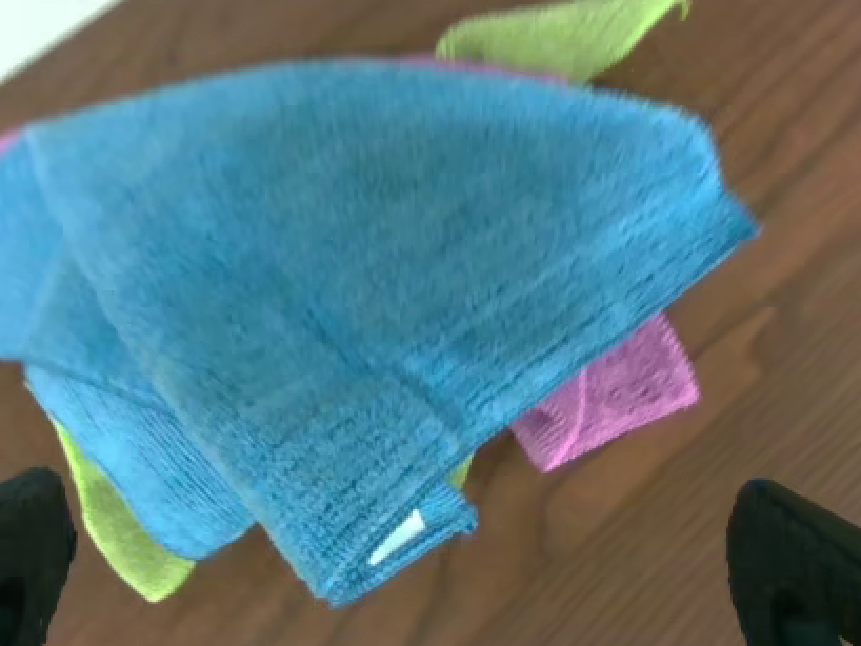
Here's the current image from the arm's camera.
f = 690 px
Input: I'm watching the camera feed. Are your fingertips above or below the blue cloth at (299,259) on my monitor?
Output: The fingertips appear below the blue cloth at (299,259) in the photo.
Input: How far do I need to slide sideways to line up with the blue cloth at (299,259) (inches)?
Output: Best guess: 1.3 in to the left.
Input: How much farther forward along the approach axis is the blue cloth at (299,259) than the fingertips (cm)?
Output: About 13.7 cm.
